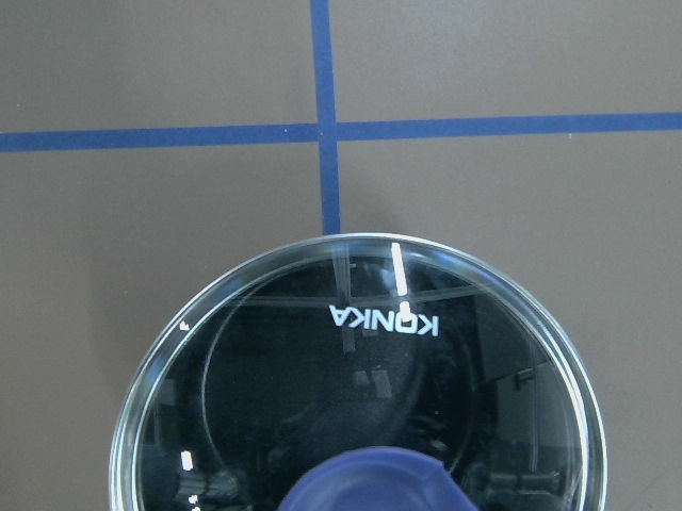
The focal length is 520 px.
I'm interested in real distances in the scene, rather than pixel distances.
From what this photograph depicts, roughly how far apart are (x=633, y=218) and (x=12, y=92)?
1.123 ft

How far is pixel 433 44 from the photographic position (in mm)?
284

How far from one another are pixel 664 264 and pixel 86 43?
338mm

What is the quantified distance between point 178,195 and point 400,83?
133 millimetres

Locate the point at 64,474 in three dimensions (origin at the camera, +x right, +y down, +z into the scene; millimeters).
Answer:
(-173, 117, 277)

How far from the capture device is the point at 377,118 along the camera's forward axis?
0.928 ft

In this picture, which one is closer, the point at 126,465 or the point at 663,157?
the point at 126,465

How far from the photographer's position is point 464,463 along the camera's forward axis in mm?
243

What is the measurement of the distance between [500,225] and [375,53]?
0.116m

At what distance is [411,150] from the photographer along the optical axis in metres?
0.285

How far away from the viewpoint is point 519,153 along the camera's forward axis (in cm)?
28.9

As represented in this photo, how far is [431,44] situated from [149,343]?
0.727 ft

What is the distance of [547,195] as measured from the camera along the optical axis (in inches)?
11.44

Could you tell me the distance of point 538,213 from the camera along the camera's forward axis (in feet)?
0.954

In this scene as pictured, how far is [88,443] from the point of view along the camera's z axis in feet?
0.909

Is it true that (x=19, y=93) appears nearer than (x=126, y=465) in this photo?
No

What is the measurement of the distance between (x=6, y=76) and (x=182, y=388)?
0.190m

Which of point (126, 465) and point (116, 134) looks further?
point (116, 134)

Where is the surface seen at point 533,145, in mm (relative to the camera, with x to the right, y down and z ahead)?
(81, -61, 289)

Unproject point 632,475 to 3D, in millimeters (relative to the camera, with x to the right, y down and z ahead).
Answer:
(142, 127, 299)

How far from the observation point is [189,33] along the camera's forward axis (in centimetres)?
27.4
